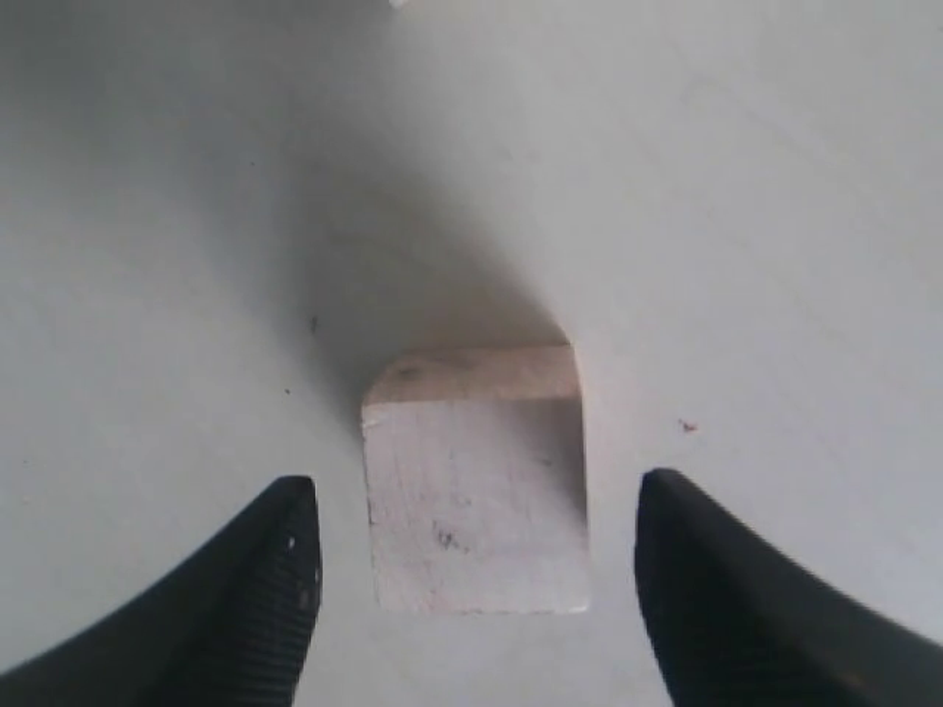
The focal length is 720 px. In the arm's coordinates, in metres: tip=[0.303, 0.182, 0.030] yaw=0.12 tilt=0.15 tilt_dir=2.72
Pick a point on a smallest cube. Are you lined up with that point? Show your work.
Smallest cube: pixel (481, 495)
Going straight down, the gripper lands at: (482, 506)
Gap right in the picture ≈ -0.001 m
Gap up in the picture ≈ 0.002 m
Picture right, in the arm's axes = (cos(yaw), sin(yaw)) = (cos(0.12), sin(0.12)) = (0.993, 0.120)
Picture up, in the arm's axes = (-sin(yaw), cos(yaw)) = (-0.120, 0.993)
Move = gap right × picture right + gap up × picture up = -0.001 × (0.993, 0.120) + 0.002 × (-0.120, 0.993) = (-0.001, 0.002) m
Target = tip + move = (0.303, 0.182) + (-0.001, 0.002) = (0.302, 0.184) m
Length of the move = √((-0.001)² + 0.002²) = 0.002 m
Lined up (within 0.02 m)? 0.002 < 0.02, so yes
